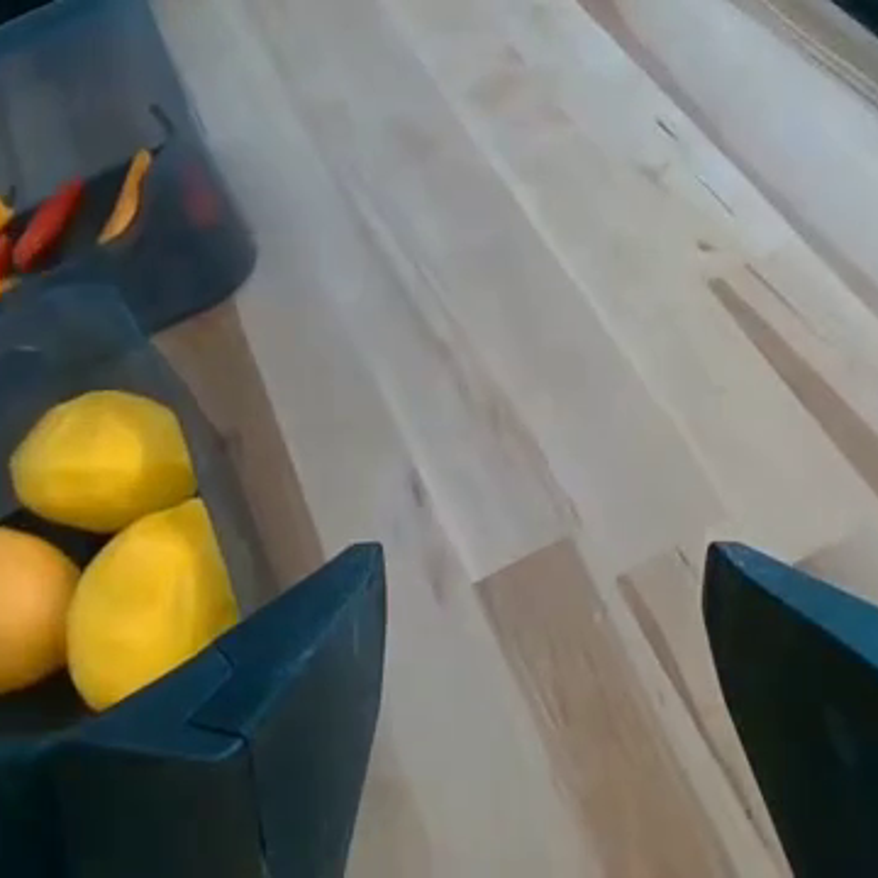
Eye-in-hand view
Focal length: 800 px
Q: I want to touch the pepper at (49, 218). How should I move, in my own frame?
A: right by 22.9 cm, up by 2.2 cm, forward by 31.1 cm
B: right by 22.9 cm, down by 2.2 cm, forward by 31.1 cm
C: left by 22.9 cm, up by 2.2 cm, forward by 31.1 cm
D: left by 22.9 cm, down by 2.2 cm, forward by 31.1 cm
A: C
